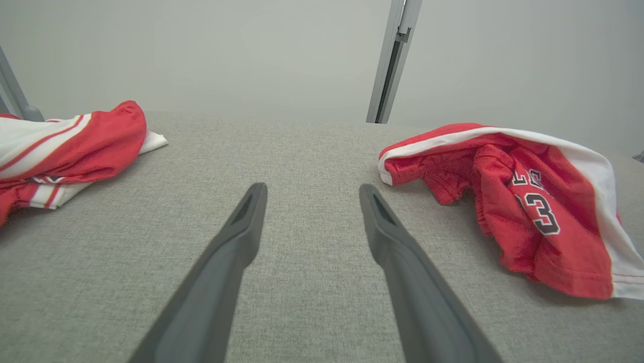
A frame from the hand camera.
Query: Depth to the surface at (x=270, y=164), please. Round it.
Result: Estimated at 28 centimetres.
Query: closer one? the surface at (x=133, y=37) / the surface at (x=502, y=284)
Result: The surface at (x=502, y=284).
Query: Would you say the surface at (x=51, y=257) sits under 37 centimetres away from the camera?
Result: yes
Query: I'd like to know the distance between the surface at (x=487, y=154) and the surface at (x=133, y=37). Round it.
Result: It's about 78 centimetres.
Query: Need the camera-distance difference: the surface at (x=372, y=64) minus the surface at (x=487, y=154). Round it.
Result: About 46 centimetres further away.
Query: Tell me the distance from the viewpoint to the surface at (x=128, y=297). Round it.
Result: Approximately 16 centimetres.
